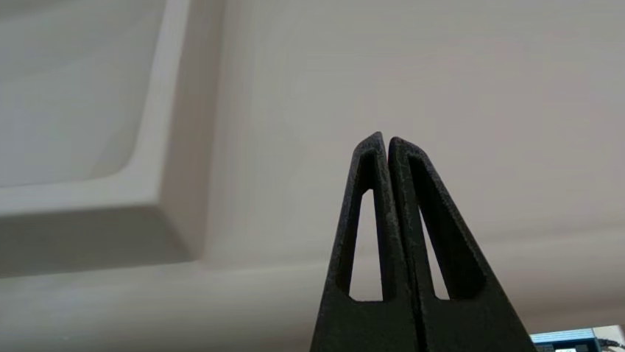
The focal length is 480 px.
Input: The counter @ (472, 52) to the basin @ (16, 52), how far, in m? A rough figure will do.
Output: 0.38 m
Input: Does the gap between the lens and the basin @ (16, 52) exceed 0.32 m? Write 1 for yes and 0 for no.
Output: 1
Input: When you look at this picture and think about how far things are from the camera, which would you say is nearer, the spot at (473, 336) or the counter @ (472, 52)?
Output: The spot at (473, 336)
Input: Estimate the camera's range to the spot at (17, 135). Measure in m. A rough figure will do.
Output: 0.36 m
